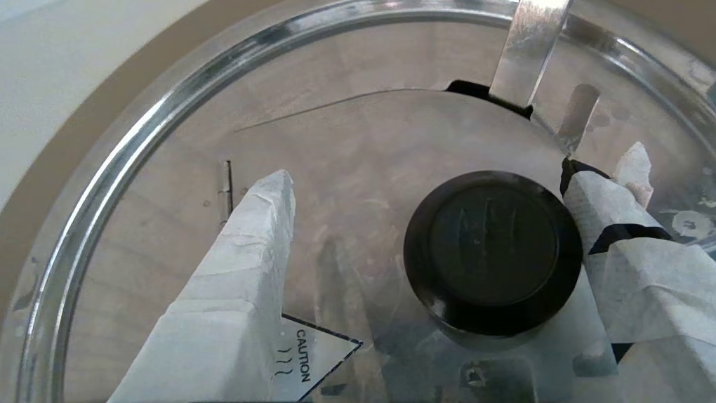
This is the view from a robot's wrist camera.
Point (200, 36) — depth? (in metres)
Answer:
Its depth is about 0.186 metres.
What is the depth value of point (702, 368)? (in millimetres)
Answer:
Around 62 millimetres.
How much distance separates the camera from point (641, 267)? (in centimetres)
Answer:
That's 8.1 centimetres.
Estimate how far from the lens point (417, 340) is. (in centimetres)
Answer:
12.0 centimetres from the camera.
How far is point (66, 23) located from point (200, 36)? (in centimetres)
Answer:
About 8.1 centimetres.
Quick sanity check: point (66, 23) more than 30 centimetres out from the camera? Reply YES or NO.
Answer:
NO
